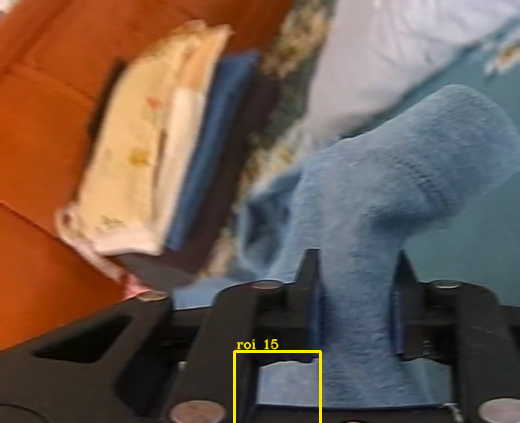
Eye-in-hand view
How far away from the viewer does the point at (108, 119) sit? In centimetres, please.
90.5 cm
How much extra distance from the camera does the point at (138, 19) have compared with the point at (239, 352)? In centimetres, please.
110.4 cm
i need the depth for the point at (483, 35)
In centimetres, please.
43.6 cm
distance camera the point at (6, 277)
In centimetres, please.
85.9 cm
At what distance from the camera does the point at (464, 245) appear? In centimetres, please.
33.2 cm
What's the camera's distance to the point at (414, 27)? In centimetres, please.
47.0 cm
